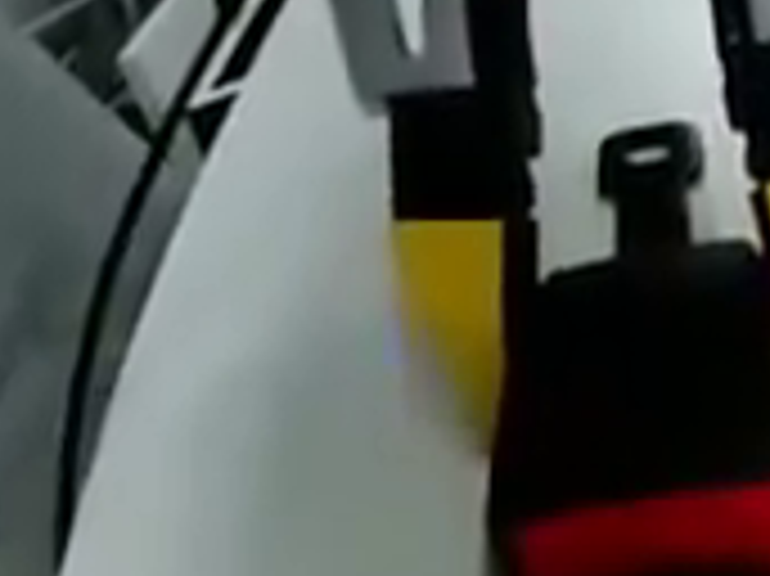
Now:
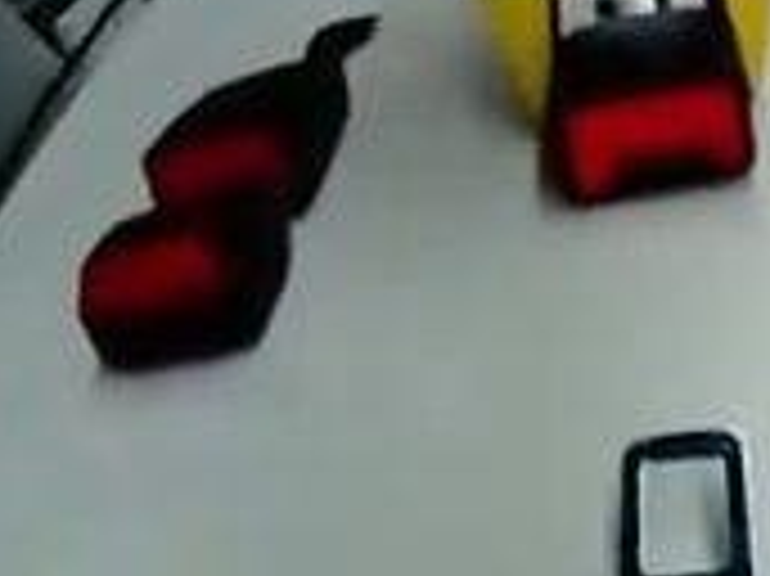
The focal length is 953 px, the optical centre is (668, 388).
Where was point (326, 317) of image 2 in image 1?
out of view
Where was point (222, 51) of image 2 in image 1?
hidden
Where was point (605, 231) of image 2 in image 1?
out of view
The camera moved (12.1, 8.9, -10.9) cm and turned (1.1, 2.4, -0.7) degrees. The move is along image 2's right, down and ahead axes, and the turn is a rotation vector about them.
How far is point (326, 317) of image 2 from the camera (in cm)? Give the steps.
Same point in image 1: out of view, so can't triangulate
Depth by eye ≈ 22.5 cm
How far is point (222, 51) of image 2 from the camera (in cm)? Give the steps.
Same point in image 1: hidden, so can't triangulate
Depth by eye ≈ 38.0 cm
